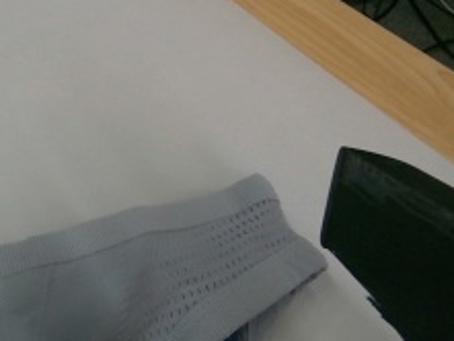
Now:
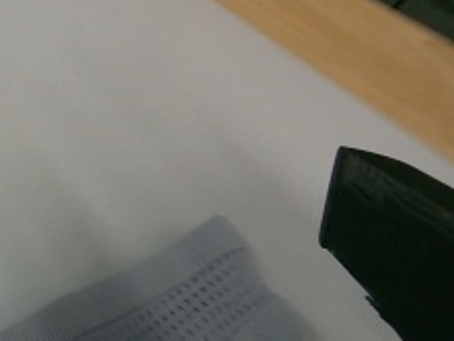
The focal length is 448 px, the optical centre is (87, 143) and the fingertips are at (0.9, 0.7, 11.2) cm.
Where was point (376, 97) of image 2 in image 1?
[391, 113]
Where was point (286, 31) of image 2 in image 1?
[316, 52]
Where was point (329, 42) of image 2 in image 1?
[353, 64]
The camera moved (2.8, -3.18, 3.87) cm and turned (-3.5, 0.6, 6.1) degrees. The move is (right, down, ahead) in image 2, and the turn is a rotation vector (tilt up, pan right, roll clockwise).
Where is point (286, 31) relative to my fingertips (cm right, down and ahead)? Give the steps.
Match in image 1: (316, 52)
Lens distortion: small
Without the rotation = (316, 52) rotated by (3.5, -0.6, -6.1) degrees = (301, 0)
Parallax in y = 0 − 31 = -31 px
Pixels from centre = 0 − 143 = -143 px
Depth = (focal length × move down − pixels from centre × move ahead) ÷ parallax = (448 × (-3.18) − (-143) × 3.87) ÷ (-31) = (-1424.64 − (-553.41)) ÷ (-31) = -871.23 ÷ (-31) = 28.1 cm
Right of the camera = (x − centre x) × depth ÷ focal length = (286 − 87) × 28.1 ÷ 448 = 12.5 cm
Down from the camera = (y − centre y) × depth ÷ focal length = (31 − 143) × 28.1 ÷ 448 = -7.0 cm
Offset = (right, down, depth) − fingertips = (12.5, -7.0, 28.1) − (0.9, 0.7, 11.2) = (11.6, -7.7, 16.9) cm
Between the fingers? no
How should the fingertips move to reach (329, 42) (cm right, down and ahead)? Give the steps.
Match in image 1: (353, 64)
Lens distortion: small
Without the rotation = (353, 64) rotated by (3.5, -0.6, -6.1) degrees = (339, 8)
Parallax in y = 8 − 42 = -34 px
Pixels from centre = 8 − 143 = -135 px
Depth = (focal length × move down − pixels from centre × move ahead) ÷ parallax = (448 × (-3.18) − (-135) × 3.87) ÷ (-34) = (-1424.64 − (-522.45)) ÷ (-34) = -902.19 ÷ (-34) = 26.5 cm
Right of the camera = (x − centre x) × depth ÷ focal length = (329 − 87) × 26.5 ÷ 448 = 14.3 cm
Down from the camera = (y − centre y) × depth ÷ focal length = (42 − 143) × 26.5 ÷ 448 = -6.0 cm
Offset = (right, down, depth) − fingertips = (14.3, -6.0, 26.5) − (0.9, 0.7, 11.2) = (13.4, -6.7, 15.3) cm
Between the fingers? no
